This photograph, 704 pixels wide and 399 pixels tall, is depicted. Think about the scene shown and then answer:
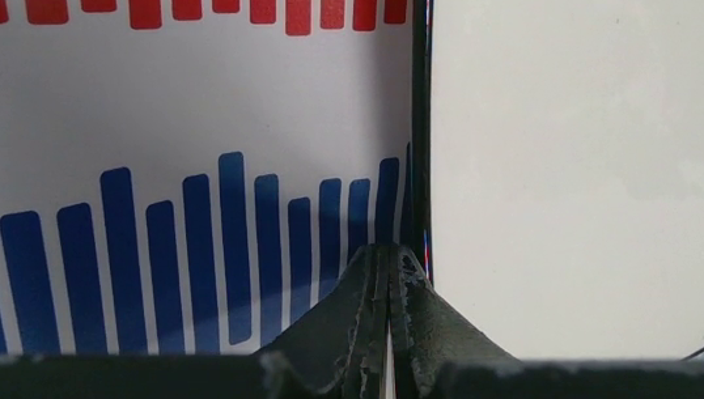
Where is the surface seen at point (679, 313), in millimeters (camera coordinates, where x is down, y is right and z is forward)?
(45, 131, 217)

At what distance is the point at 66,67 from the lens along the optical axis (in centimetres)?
10.0

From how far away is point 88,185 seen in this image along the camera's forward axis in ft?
0.356

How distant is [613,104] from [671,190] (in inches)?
1.93

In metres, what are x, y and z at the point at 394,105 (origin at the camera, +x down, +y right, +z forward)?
(-0.023, 0.010, 0.135)

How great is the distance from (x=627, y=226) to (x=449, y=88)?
3.62 inches

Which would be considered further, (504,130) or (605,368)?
(504,130)

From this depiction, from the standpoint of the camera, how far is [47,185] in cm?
10.5

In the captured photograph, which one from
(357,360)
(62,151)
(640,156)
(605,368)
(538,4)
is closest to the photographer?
(605,368)

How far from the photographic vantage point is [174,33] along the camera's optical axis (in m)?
0.106

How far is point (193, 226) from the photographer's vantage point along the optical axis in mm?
122

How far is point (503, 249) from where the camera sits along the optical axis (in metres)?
0.161

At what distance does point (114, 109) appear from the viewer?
106 millimetres

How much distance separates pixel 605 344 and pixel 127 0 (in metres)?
0.188

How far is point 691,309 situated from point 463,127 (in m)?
0.150

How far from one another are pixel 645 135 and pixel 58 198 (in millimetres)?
161

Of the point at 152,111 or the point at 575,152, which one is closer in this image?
the point at 152,111

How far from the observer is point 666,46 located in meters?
0.161

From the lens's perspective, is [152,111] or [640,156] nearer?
[152,111]

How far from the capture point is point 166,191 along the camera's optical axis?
0.117m

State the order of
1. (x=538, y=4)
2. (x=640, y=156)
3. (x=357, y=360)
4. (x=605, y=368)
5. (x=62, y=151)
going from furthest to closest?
(x=640, y=156)
(x=538, y=4)
(x=62, y=151)
(x=357, y=360)
(x=605, y=368)

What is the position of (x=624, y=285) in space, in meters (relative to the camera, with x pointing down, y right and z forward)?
(0.030, 0.096, 0.194)

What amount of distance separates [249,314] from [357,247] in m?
0.031
